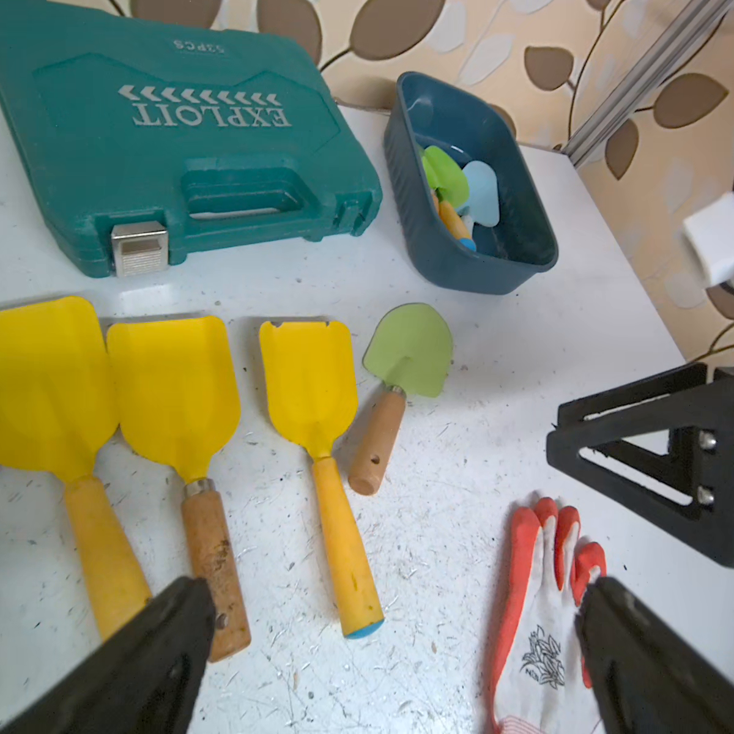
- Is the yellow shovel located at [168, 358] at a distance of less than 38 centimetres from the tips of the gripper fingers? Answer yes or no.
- yes
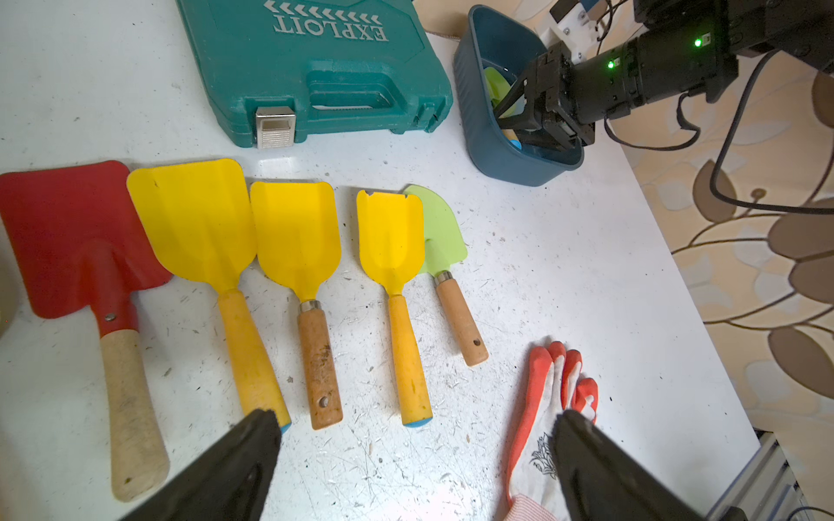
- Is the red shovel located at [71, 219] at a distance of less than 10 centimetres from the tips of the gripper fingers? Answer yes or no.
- no
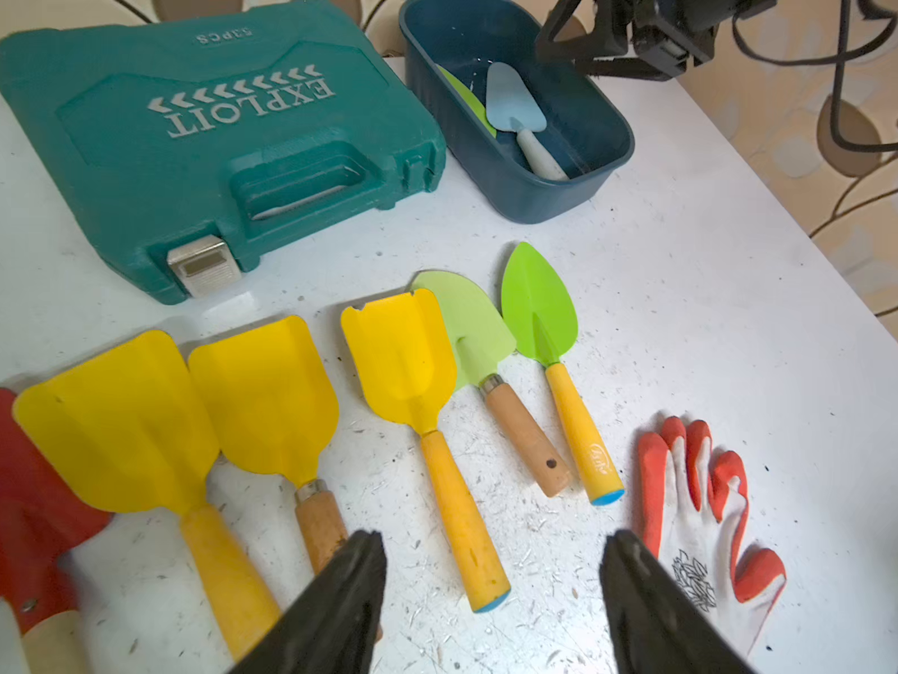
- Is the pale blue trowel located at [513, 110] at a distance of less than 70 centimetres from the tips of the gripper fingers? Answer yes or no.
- yes
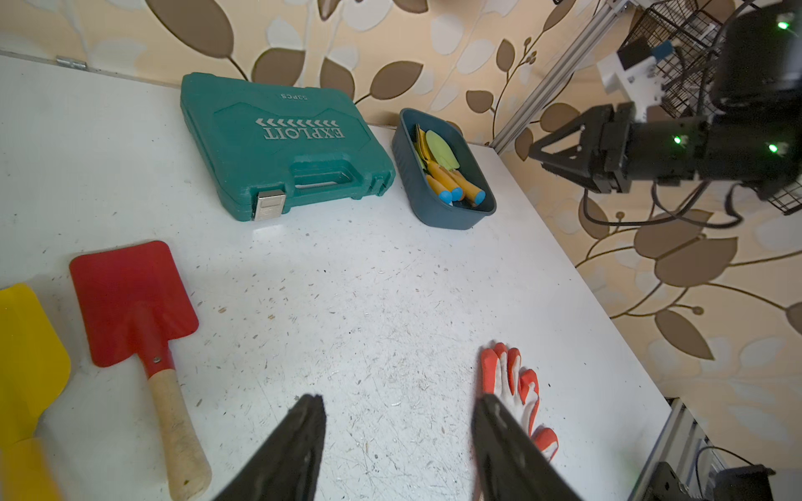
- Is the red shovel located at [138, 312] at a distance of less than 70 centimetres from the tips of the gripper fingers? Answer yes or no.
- yes
